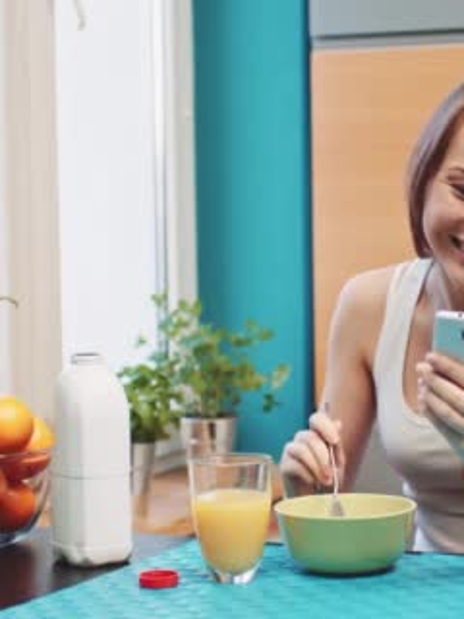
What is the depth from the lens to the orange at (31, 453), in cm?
179.0
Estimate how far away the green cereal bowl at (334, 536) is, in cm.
159.2
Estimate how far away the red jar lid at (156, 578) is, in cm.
157.2
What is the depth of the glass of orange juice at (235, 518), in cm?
158.9
